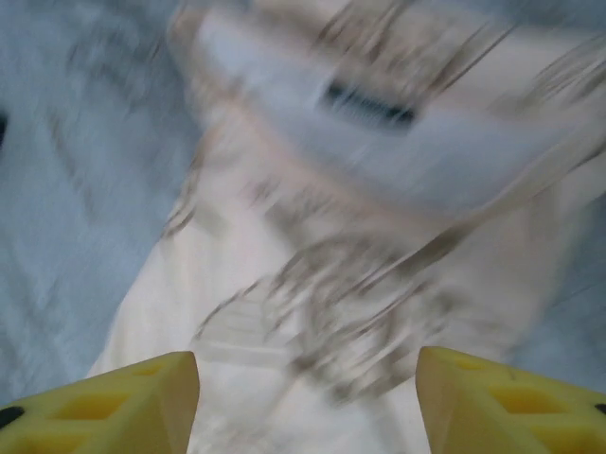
- Am I, at my fingertips, closer than 0.04 metres to the blurred t-shirt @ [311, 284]? Answer yes or no.
- No
